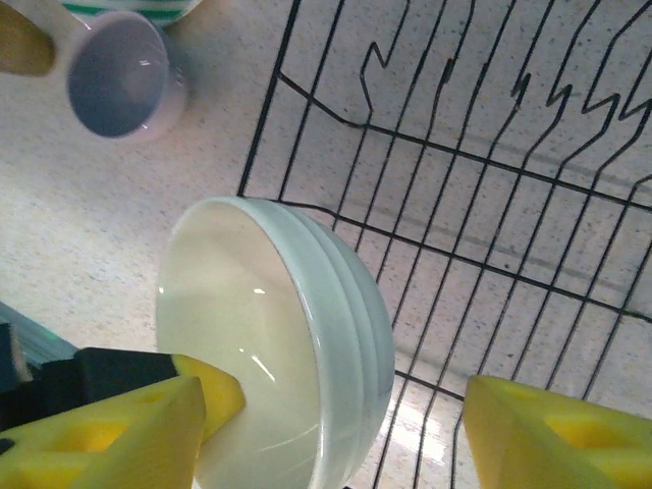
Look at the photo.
- What's the z-distance of point (62,104) from the camera?
- Relative to the camera, point (62,104) sits at a depth of 452 mm.
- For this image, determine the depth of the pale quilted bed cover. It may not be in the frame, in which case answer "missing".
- missing
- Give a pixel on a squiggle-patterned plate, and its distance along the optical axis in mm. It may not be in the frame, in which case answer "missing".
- missing
- If you measured from the camera, would the lavender cup or point (348,370) be closer? It may not be in the frame, in which case answer "missing".
- Depth-wise, of the lavender cup and point (348,370), the nearer is point (348,370).
